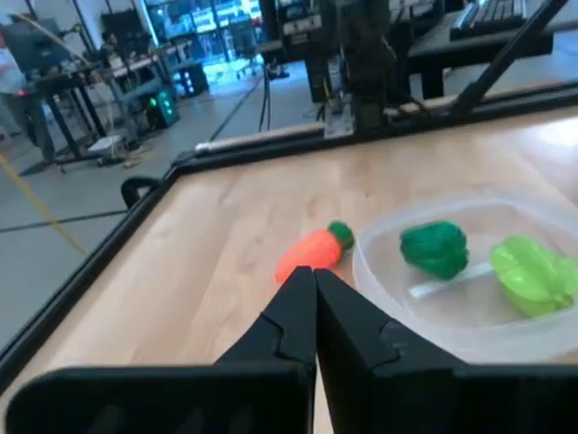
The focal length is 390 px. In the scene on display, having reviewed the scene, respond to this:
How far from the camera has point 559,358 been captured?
0.842 ft

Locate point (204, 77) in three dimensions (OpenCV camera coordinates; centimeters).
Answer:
(-99.6, -162.4, 454.2)

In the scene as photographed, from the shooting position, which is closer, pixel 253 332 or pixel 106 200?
pixel 253 332

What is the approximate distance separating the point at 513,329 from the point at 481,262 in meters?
0.088

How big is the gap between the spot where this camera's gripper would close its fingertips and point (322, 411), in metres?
0.188

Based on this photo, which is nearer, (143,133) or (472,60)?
(472,60)

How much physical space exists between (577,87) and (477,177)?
0.302m

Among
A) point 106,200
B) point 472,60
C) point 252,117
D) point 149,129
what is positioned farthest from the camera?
point 149,129

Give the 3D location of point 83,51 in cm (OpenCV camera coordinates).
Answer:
(-200.6, -161.5, 374.7)

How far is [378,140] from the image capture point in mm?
669

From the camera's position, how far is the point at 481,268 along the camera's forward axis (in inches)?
13.49

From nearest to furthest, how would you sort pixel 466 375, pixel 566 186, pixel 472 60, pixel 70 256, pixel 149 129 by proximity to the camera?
pixel 466 375, pixel 566 186, pixel 472 60, pixel 70 256, pixel 149 129

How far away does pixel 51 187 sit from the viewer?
3424 millimetres

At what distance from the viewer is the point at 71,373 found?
35 mm

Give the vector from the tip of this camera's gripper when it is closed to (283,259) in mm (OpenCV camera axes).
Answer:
(-13, 21, 270)

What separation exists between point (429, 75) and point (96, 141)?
3694 mm

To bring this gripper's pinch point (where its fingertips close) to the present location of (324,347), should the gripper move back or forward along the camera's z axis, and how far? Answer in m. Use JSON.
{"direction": "back", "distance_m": 0.021}

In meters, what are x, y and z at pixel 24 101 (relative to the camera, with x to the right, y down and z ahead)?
(-2.503, -1.088, 3.613)

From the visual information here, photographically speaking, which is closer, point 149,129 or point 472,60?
point 472,60

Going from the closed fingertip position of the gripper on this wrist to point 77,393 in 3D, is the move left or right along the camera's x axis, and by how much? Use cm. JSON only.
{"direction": "left", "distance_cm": 2.8}

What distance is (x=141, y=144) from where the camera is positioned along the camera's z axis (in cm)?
374.3

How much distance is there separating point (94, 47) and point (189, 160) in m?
3.697

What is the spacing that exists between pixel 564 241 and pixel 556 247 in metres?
0.012

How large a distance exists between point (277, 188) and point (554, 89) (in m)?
0.475

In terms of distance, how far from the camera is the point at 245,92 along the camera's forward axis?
14.469 feet

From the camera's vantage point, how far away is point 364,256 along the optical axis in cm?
39.3

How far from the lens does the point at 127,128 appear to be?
3709 mm
